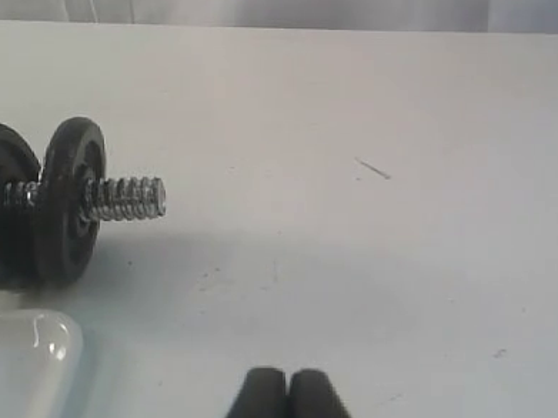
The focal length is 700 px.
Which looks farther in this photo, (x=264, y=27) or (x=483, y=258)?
(x=264, y=27)

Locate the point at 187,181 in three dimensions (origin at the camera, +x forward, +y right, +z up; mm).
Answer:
(481, -62, 19)

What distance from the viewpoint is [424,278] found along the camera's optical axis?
385mm

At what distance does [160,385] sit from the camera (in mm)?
334

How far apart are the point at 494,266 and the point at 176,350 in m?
0.180

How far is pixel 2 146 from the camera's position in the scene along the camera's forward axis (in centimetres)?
36.4

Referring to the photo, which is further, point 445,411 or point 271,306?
point 271,306

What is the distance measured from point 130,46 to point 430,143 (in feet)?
1.084

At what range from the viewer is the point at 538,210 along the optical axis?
0.430 meters

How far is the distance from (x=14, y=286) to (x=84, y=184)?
7.5cm

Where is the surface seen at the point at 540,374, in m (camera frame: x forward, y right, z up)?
(0.327, 0.121, -0.077)

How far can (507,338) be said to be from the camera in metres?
0.345

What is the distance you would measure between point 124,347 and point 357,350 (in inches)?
4.63

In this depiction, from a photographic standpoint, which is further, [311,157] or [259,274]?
[311,157]

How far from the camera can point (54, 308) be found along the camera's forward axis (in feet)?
1.254

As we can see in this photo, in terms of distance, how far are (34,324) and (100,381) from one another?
58 mm

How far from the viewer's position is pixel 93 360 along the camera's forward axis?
13.80 inches

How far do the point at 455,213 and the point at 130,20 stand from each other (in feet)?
1.528

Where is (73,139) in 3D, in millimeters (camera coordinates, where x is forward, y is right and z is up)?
(356, -103, 35)

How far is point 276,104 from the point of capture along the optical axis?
56.8 cm

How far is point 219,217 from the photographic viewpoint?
0.444 m

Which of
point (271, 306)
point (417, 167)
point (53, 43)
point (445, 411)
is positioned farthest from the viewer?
point (53, 43)

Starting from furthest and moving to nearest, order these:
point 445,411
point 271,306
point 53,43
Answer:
point 53,43, point 271,306, point 445,411
